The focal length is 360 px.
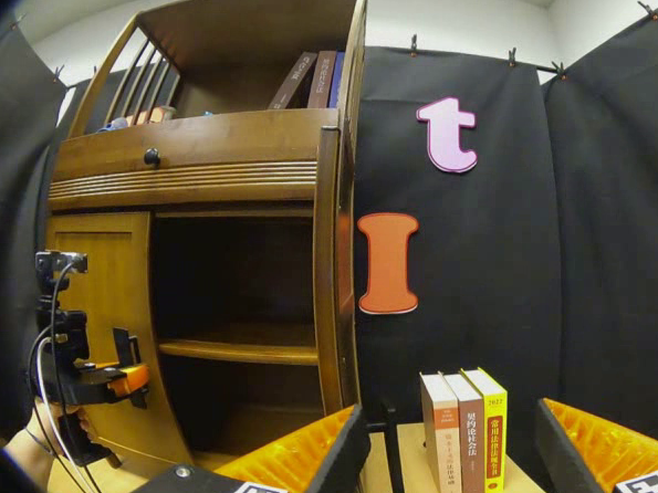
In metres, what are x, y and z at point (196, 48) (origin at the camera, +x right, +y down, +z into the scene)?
(-0.436, -0.609, 0.809)

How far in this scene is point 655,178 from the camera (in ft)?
1.84

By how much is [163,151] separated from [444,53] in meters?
1.08

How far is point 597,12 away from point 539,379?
7.131ft

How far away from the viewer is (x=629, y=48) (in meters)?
0.59

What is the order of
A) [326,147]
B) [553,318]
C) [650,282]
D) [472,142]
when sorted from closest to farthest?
[326,147], [650,282], [553,318], [472,142]

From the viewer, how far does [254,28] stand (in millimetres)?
736

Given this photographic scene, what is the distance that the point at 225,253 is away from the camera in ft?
2.89

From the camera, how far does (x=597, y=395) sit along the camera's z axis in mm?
672

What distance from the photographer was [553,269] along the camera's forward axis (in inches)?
34.63

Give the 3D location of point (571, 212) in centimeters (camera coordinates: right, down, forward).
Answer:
(73.2, -12.1, 88.4)

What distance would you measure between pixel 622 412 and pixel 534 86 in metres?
1.28

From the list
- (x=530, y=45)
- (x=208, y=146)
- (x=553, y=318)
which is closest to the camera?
(x=208, y=146)

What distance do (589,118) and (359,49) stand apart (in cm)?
79.8

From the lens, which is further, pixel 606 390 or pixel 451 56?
pixel 451 56

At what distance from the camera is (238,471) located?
93 mm

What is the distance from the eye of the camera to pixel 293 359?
47.0 cm

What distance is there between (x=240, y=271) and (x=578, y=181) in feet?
3.38

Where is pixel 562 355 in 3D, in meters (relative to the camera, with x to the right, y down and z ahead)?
(0.677, 0.390, 0.841)

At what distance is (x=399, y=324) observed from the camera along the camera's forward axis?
904mm

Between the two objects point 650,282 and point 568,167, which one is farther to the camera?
point 568,167

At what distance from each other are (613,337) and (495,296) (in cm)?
36.4

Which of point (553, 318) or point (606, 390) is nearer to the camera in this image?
point (606, 390)
